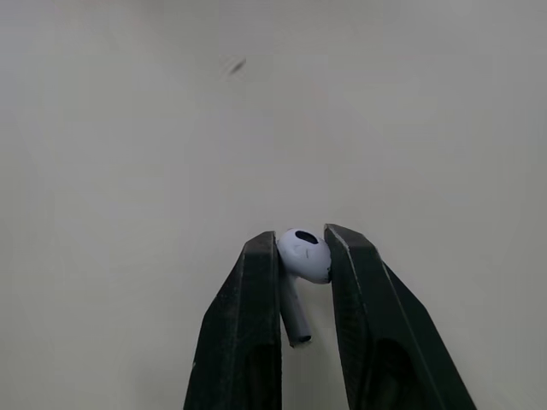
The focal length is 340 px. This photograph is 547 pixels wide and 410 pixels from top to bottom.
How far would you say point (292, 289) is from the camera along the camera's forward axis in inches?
3.53

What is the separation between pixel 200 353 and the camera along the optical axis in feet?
0.198

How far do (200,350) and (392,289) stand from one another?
3.9 centimetres

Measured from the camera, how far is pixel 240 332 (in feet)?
0.202

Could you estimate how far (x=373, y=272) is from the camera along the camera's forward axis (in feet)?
0.233

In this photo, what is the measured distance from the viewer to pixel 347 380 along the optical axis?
7.4cm

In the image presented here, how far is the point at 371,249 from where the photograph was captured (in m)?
0.077

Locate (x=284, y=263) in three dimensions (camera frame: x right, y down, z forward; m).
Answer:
(0.002, 0.015, 0.089)

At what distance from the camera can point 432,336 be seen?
0.201 ft

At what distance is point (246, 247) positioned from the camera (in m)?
0.081

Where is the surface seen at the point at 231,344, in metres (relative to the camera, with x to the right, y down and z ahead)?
(-0.008, 0.025, 0.060)

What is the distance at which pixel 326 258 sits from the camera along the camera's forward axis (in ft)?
0.293

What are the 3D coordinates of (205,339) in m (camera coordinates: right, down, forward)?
(-0.013, 0.025, 0.062)
